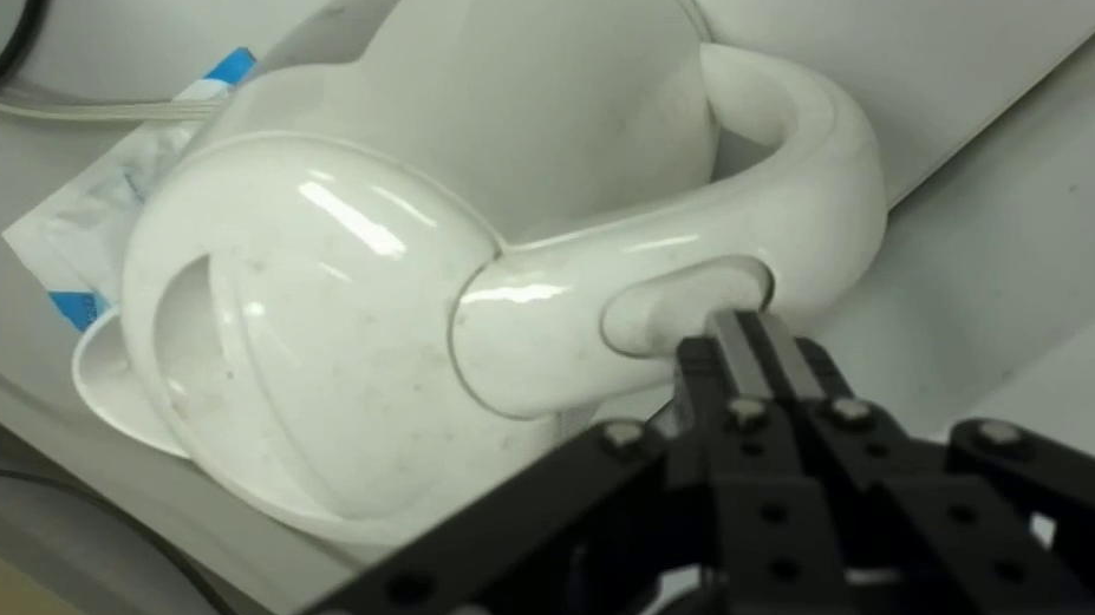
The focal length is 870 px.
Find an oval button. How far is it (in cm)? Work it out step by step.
Location: (660, 312)
Opposite edges: (606, 343), (763, 264)
Size in pixels = √((763 - 606)² + (343 - 264)²) = 176 px
True size ≈ 3.7 cm
Distance = focal length × true size / size in pixels = 870 × 3.7 / 176 = 18.3 cm
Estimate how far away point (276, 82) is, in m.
0.202
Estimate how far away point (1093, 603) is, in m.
0.087
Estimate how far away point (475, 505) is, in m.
0.108
